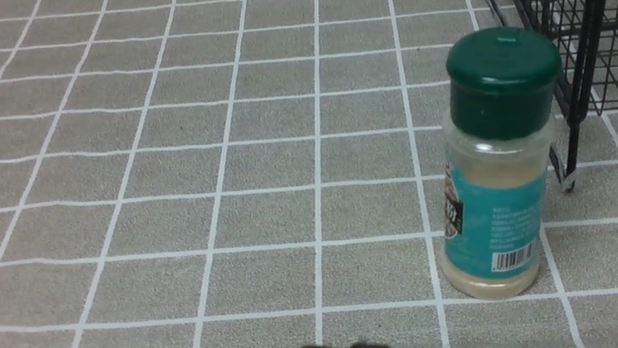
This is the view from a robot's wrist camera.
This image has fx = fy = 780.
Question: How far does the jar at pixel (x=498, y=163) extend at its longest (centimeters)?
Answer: 10.6 centimeters

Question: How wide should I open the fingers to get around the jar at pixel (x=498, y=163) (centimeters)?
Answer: 3.5 centimeters

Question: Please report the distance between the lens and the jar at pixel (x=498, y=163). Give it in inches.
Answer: 10.6 inches

